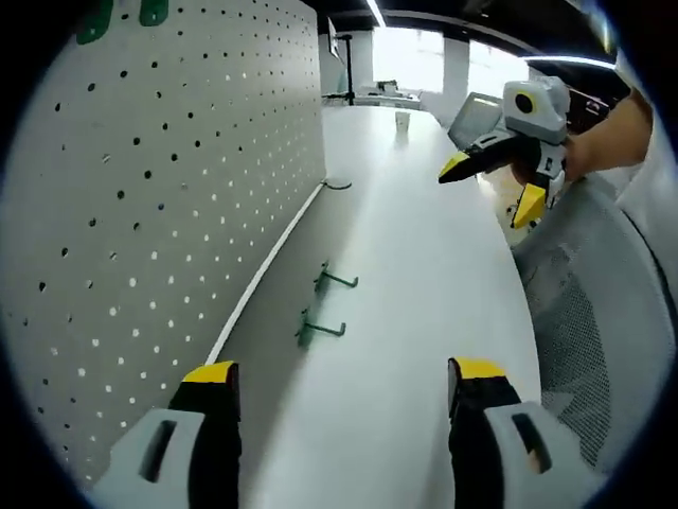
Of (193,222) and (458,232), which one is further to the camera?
(458,232)

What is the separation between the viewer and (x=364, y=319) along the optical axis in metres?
0.227

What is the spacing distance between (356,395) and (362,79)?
5.369 m

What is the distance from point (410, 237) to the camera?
31.8cm

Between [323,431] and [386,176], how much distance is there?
1.550 feet

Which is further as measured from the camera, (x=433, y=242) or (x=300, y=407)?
(x=433, y=242)

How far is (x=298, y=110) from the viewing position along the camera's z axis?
0.273 m

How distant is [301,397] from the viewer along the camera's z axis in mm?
170

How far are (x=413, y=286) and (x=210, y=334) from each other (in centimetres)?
23.0

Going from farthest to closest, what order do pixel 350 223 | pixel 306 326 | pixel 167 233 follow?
pixel 350 223
pixel 306 326
pixel 167 233

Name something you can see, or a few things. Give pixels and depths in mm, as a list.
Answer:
- white table (424, 265): 277 mm

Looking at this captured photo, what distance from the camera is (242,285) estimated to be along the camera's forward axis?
236mm

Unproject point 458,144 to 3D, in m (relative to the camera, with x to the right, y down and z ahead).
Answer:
(0.564, -0.555, 0.878)

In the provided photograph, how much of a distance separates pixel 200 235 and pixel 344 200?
0.907 feet

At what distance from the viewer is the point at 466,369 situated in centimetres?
8.0

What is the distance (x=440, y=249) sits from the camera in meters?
0.296

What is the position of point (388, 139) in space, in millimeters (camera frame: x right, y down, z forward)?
(165, -427, 707)

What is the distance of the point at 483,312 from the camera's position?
22.0 centimetres
